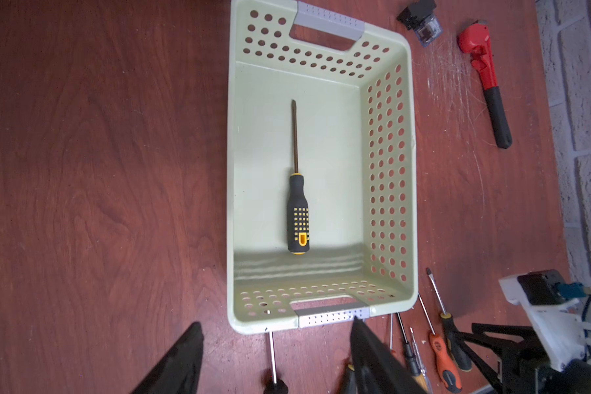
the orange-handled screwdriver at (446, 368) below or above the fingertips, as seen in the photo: below
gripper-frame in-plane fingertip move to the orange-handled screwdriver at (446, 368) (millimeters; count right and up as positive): (+260, -280)
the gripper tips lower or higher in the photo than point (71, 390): higher
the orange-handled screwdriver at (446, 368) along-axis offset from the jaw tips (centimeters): 13.2
